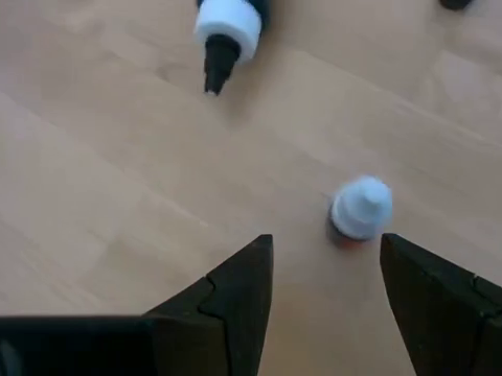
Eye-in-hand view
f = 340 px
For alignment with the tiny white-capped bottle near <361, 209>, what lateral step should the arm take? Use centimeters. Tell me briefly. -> Roughly 1.4 cm right.
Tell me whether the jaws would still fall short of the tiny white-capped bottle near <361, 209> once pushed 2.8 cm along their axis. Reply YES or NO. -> NO
